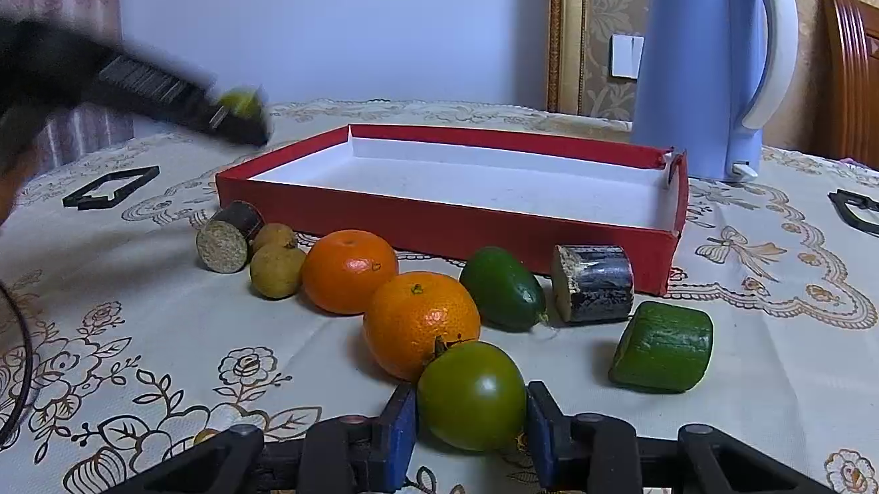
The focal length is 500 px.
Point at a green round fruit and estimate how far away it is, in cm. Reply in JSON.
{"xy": [469, 392], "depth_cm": 12.8}
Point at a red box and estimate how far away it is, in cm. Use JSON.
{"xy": [399, 200], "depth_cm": 27.4}
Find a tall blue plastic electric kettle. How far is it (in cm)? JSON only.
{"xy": [713, 78], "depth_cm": 40.7}
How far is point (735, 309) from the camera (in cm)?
23.2
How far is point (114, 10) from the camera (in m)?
1.044
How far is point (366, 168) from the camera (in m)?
0.448
